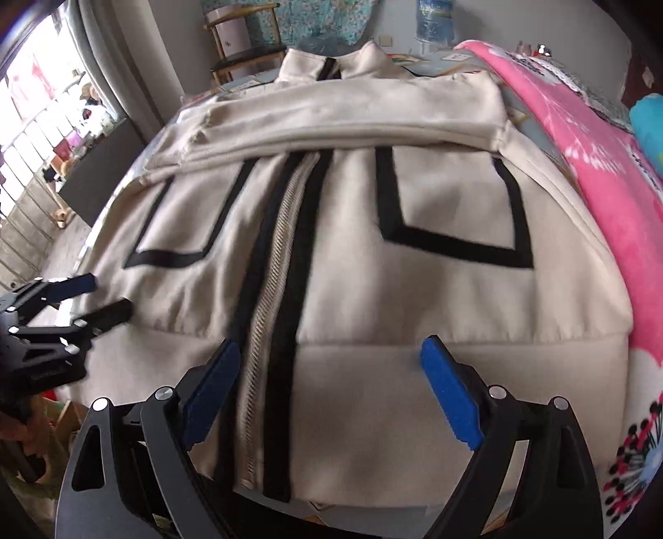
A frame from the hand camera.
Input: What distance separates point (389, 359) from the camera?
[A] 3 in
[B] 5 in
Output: [B] 5 in
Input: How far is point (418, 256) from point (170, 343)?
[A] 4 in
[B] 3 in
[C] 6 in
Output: [C] 6 in
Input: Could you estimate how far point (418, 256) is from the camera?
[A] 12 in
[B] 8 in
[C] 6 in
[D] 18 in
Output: [C] 6 in
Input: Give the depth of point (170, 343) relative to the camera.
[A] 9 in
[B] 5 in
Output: [B] 5 in
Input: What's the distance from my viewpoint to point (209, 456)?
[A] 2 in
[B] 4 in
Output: [B] 4 in
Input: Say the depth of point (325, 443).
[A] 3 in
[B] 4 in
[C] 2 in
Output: [B] 4 in
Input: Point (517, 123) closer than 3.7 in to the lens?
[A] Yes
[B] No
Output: [B] No
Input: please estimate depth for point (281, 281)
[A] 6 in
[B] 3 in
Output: [A] 6 in
